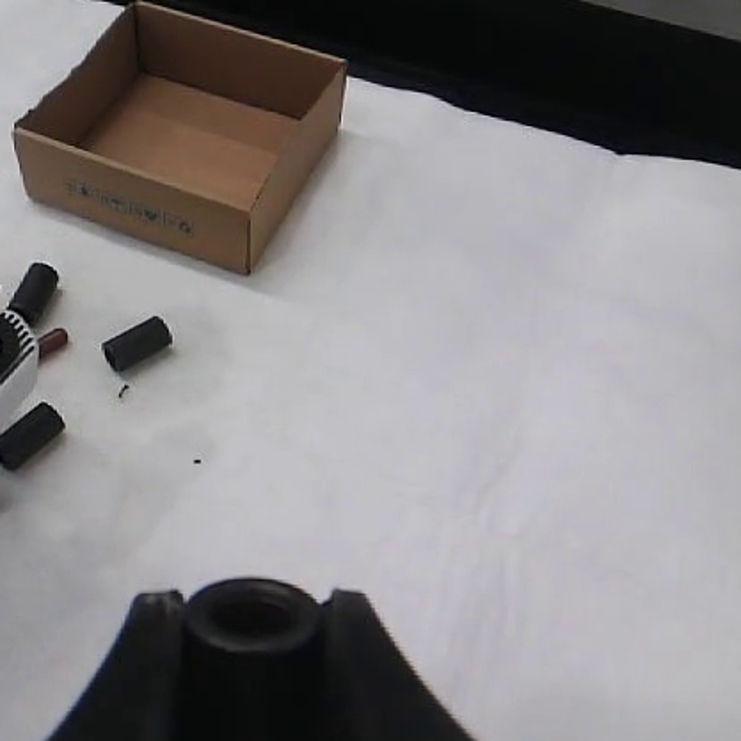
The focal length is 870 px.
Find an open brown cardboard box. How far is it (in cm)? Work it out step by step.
Location: (139, 203)
Edges: (57, 85), (315, 175)
Apparent size = √((315 - 57)² + (175 - 85)²) = 273 px
Real size ≈ 16.0 cm
Depth = focal length · real size / apparent size = 870 · 16.0 / 273 = 51.0 cm
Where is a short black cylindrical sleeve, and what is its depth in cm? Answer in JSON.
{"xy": [246, 699], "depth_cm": 10.0}
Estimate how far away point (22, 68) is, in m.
0.557
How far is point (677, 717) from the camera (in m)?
0.357
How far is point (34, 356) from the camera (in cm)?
28.8
